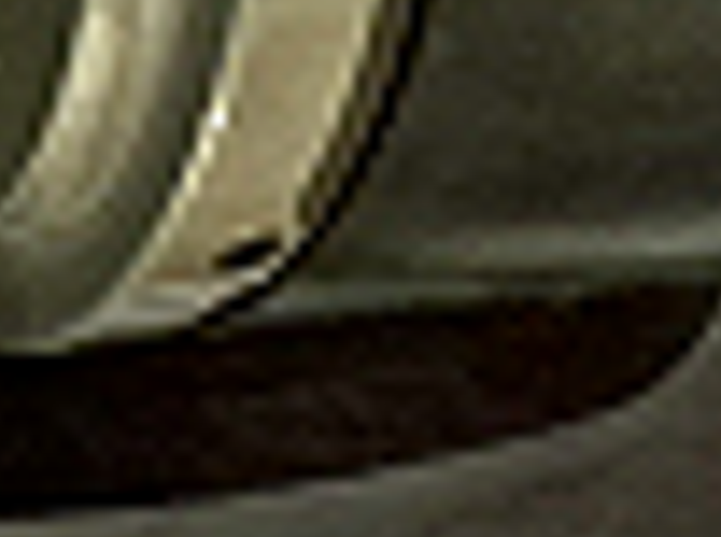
Comparing how far the point at 332,120 and the point at 487,431 are from the camera, the nearer is the point at 332,120.
Comparing the point at 106,515 and the point at 544,49, the smaller distance from the camera belongs to the point at 544,49.
A straight line from the point at 431,431 to the point at 544,49 would be 13.3 cm long.
The camera sees the point at 431,431 at a depth of 25.8 cm.
The camera is separated from the point at 190,148 by 12.0 cm.
